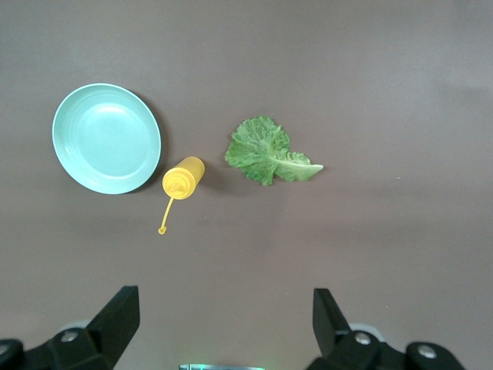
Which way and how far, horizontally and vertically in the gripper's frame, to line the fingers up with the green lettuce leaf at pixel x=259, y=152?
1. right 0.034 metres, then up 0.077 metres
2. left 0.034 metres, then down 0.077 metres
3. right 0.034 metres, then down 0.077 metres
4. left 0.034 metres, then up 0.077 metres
1
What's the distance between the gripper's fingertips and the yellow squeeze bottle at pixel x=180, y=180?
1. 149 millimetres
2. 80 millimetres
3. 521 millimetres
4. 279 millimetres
4
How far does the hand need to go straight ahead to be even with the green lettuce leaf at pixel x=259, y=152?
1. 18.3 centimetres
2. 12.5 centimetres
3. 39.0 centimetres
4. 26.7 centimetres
3
